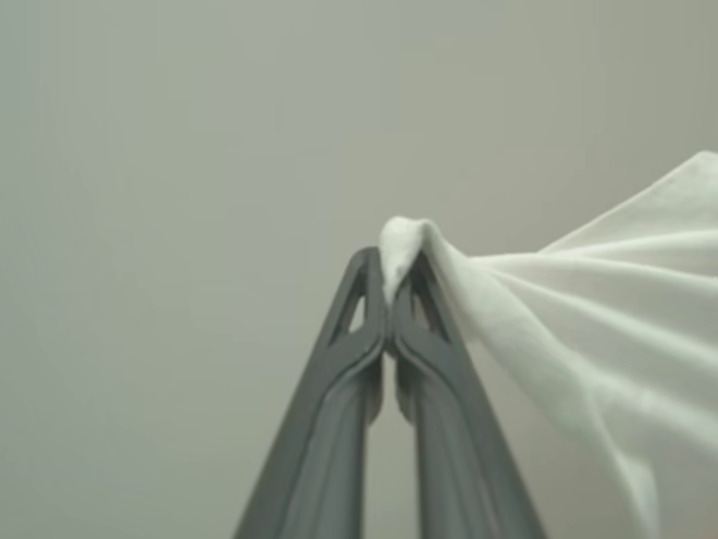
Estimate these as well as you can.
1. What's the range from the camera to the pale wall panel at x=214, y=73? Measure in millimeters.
Approx. 377 millimeters
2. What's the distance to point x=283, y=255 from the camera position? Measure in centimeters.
Approx. 42 centimeters
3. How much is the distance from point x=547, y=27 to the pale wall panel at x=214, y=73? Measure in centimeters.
Approx. 27 centimeters
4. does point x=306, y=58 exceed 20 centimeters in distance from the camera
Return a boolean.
True
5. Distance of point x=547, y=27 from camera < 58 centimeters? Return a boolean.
True
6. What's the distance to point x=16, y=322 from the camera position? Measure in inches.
Approx. 15 inches
